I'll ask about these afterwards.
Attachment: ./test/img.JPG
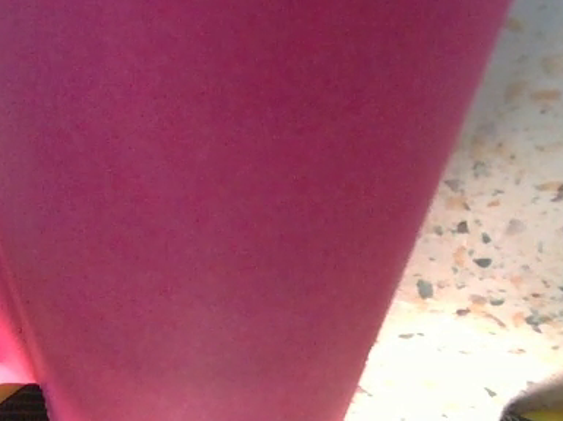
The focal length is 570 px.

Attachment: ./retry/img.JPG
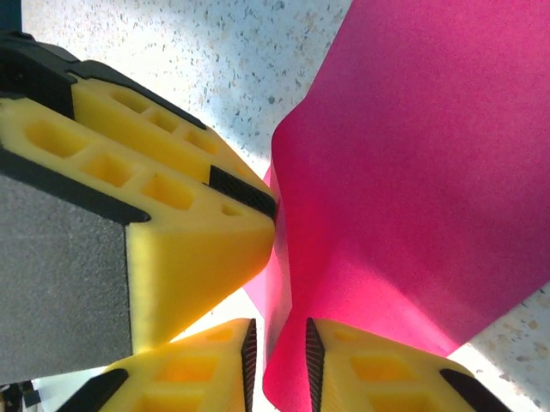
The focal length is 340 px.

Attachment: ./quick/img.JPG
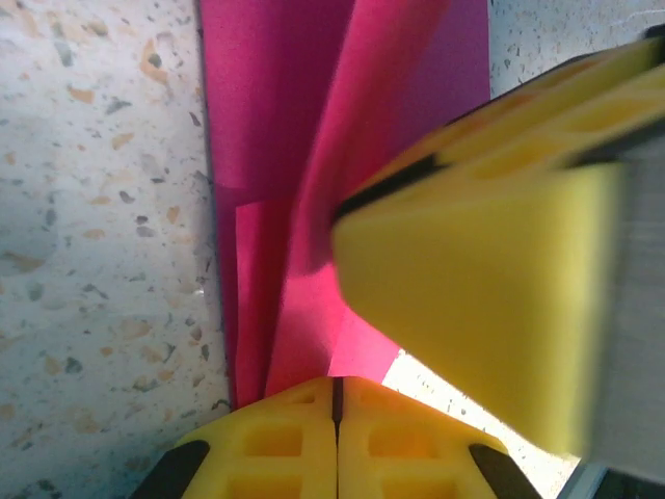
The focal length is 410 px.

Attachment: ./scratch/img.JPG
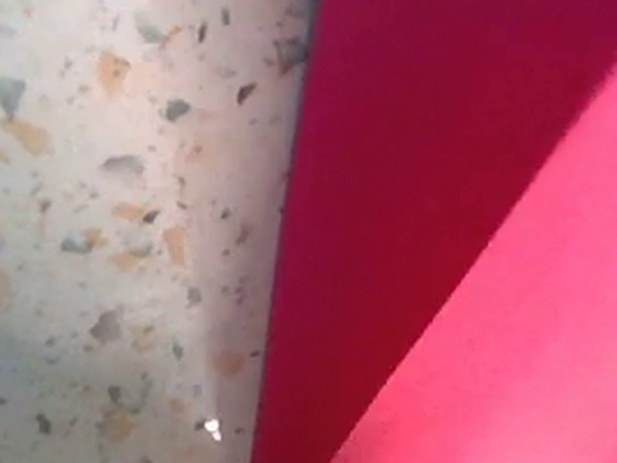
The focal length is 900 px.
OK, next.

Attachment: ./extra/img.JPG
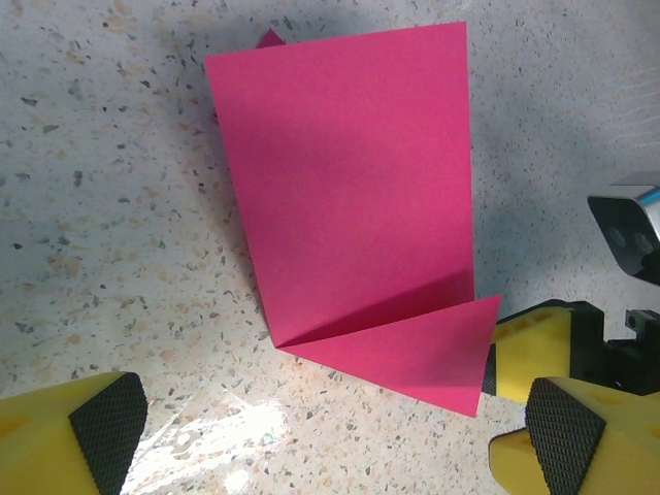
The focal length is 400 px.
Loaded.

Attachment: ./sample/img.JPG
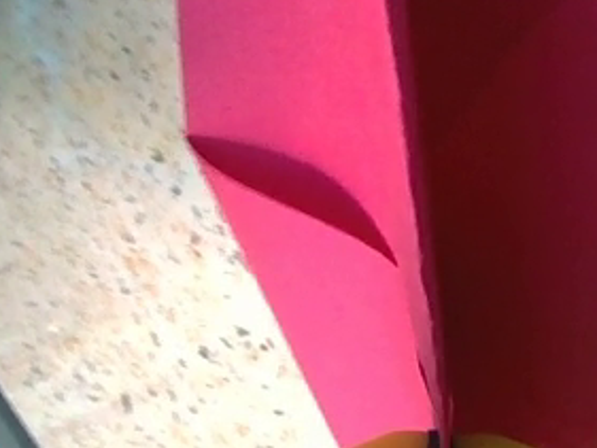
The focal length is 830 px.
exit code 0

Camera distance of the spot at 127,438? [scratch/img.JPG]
I'd estimate 7.3 cm.
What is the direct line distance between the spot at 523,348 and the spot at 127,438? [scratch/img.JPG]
My estimate is 3.9 cm.
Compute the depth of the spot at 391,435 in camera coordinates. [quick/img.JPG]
That's 6.9 cm.
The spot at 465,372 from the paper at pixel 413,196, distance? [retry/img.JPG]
About 5.5 cm, straight-line.
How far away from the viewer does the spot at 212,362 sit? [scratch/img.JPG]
Somewhere near 7.7 cm.
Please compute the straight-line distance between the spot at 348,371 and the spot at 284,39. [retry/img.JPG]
12.3 cm
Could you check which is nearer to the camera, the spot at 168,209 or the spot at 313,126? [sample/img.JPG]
It's the spot at 313,126.
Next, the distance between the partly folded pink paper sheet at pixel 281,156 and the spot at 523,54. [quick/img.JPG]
About 12.0 cm.
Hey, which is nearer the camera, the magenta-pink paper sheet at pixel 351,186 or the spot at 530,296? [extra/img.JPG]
Going with the magenta-pink paper sheet at pixel 351,186.
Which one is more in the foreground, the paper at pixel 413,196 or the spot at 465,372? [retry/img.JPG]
The spot at 465,372 sits closer.
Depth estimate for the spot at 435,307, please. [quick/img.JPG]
I'd say 5.4 cm.
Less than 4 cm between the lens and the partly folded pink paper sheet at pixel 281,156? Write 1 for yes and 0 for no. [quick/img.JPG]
0
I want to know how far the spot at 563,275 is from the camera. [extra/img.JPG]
30.9 cm from the camera.
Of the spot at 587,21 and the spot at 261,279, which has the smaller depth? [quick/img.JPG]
I'd say the spot at 261,279.
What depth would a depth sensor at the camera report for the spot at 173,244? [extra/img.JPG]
The spot at 173,244 sits about 12.7 cm away.
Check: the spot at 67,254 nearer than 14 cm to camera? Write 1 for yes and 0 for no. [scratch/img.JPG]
1
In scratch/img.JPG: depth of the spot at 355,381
Estimated at 7.8 cm.
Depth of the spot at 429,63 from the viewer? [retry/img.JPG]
It's 9.7 cm away.
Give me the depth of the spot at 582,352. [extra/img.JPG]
About 20.1 cm from the camera.
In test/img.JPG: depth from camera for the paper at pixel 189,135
It's 6.9 cm away.
